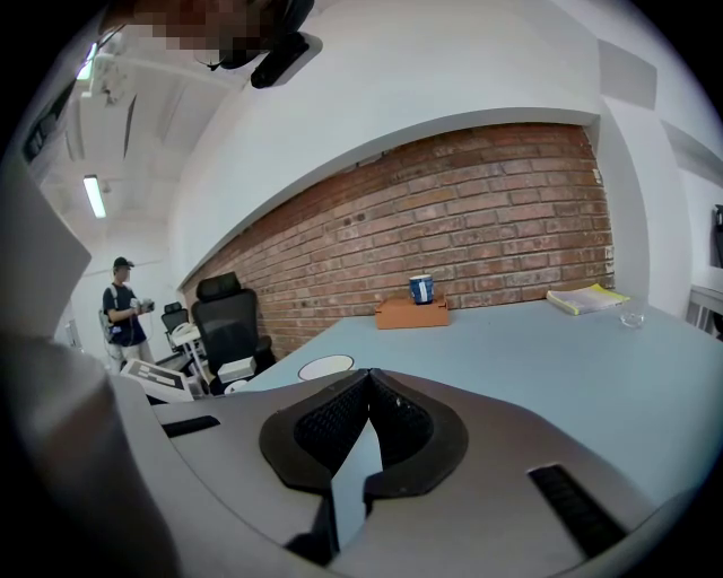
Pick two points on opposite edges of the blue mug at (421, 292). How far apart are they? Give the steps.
True size ≈ 8.8 cm
Endpoints: (421, 276), (421, 304)
Apparent size = 304 - 276 = 28 px
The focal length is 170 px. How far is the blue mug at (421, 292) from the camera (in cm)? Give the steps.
Depth = focal length * true size / apparent size = 170 * 8.8 / 28 = 53.4 cm
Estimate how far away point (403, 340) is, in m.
0.48
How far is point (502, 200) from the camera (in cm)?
46.8
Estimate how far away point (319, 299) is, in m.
0.89
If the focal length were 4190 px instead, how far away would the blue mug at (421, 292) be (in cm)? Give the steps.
Depth = focal length * true size / apparent size = 4190 * 8.8 / 28 = 1316.9 cm
